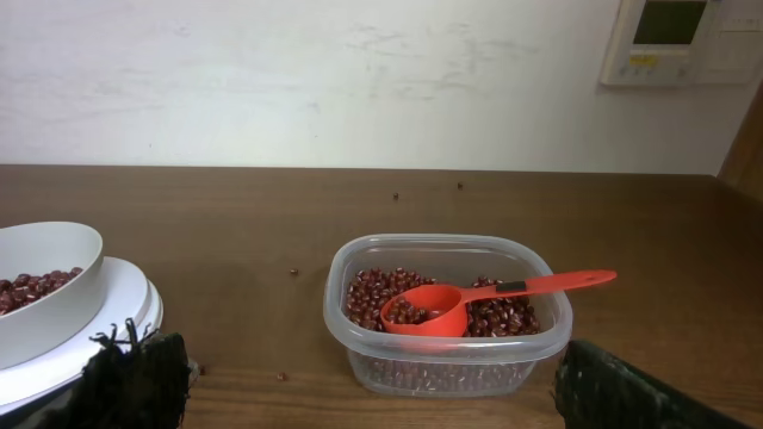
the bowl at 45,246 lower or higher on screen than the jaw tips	Higher.
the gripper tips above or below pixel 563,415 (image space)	Above.
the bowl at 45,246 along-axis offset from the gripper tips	19cm.
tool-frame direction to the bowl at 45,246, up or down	Down.
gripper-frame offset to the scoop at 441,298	4cm to the right, then 10cm down, then 16cm forward.
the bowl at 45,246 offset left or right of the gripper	26cm to the left.
